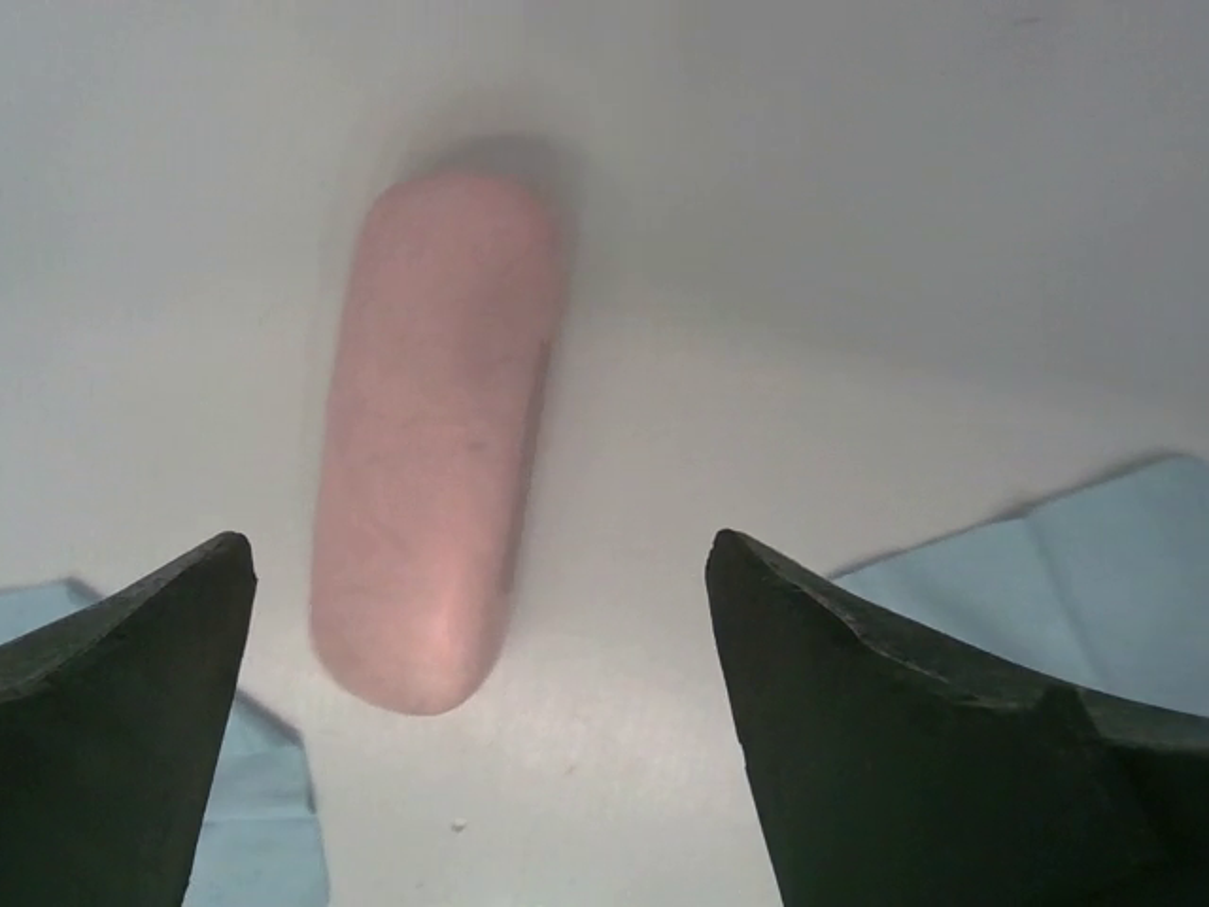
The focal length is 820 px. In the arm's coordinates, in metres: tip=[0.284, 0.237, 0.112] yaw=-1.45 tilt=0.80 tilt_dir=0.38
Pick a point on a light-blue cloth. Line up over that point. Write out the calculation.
Light-blue cloth: at (257, 855)
Going straight down, the gripper lands at: (570, 467)
Error right in the picture ≈ -0.113 m
Error up in the picture ≈ -0.148 m
Picture right, in the arm's axes = (cos(yaw), sin(yaw)) = (cos(-1.45), sin(-1.45)) = (0.121, -0.993)
Picture up, in the arm's axes = (-sin(yaw), cos(yaw)) = (0.993, 0.121)
Move = error right * picture right + error up * picture up = -0.113 * (0.121, -0.993) + (-0.148) * (0.993, 0.121) = (-0.161, 0.094) m
Target = tip + move = (0.284, 0.237) + (-0.161, 0.094) = (0.123, 0.331) m
Distance to move = sqrt((-0.161)^2 + 0.094^2) = 0.186 m
Lined up to begin with (within 0.02 m)? 0.186 >= 0.02, so no
